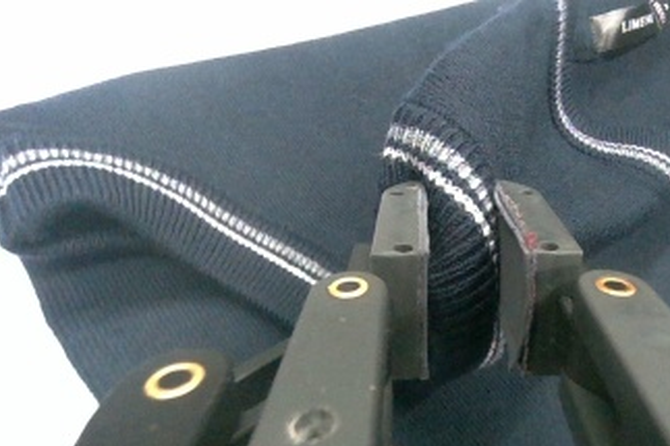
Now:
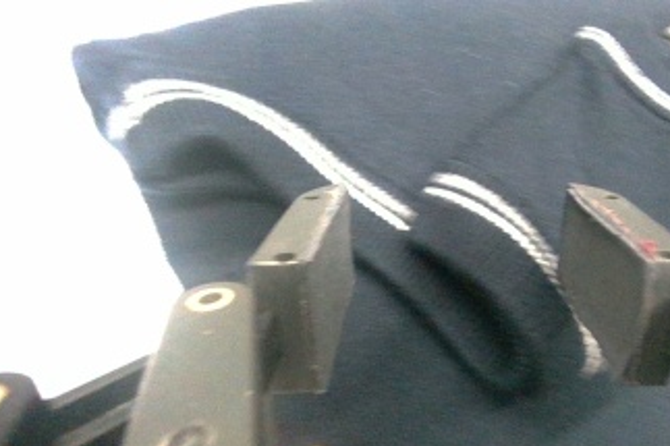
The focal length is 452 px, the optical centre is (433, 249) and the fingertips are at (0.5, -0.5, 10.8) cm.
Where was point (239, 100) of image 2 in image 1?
[122, 163]
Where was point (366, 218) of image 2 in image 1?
[257, 264]
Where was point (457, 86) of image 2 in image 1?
[349, 131]
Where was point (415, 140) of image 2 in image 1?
[308, 186]
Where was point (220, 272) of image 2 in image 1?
[108, 329]
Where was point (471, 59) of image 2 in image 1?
[364, 105]
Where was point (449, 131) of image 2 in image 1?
[342, 175]
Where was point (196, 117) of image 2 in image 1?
[74, 182]
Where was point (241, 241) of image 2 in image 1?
[129, 297]
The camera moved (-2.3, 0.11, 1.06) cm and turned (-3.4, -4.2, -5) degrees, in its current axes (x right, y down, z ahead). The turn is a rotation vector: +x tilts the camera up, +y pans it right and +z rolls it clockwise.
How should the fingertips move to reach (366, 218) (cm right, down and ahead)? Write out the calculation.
Match in image 1: (257, 264)
Lens distortion: small
Corrected for the turn = (257, 264) rotated by (3.4, 4.2, 5) degrees = (295, 224)
Parallax in x = 295 - 366 = -71 px
Pixels from centre = 295 - 433 = -138 px
Depth = (focal length × move right - pixels from centre × move ahead) / parallax = (452 × (-2.3) - (-138) × 1.06) / (-71) = (-1039.6 - (-146.28)) / (-71) = -893.32 / (-71) = 12.6 cm
Right of the camera = (x - centre x) × depth / focal length = (366 - 433) × 12.6 / 452 = -1.9 cm
Down from the camera = (y - centre y) × depth / focal length = (218 - 249) × 12.6 / 452 = -0.9 cm
From the fingertips = (right, down, depth) - fingertips = (-1.9, -0.9, 12.6) - (0.5, -0.5, 10.8) = (-2.4, -0.4, 1.8) cm
Between the fingers? no
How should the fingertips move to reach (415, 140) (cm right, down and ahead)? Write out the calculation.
Match in image 1: (308, 186)
Lens distortion: small
Corrected for the turn = (308, 186) rotated by (3.4, 4.2, 5) degrees = (349, 151)
Parallax in x = 349 - 415 = -66 px
Pixels from centre = 349 - 433 = -84 px
Depth = (focal length × move right - pixels from centre × move ahead) / parallax = (452 × (-2.3) - (-84) × 1.06) / (-66) = (-1039.6 - (-89.04)) / (-66) = -950.56 / (-66) = 14.4 cm
Right of the camera = (x - centre x) × depth / focal length = (415 - 433) × 14.4 / 452 = -0.6 cm
Down from the camera = (y - centre y) × depth / focal length = (140 - 249) × 14.4 / 452 = -3.5 cm
From the fingertips = (right, down, depth) - fingertips = (-0.6, -3.5, 14.4) - (0.5, -0.5, 10.8) = (-1.1, -3.0, 3.6) cm
Between the fingers? no
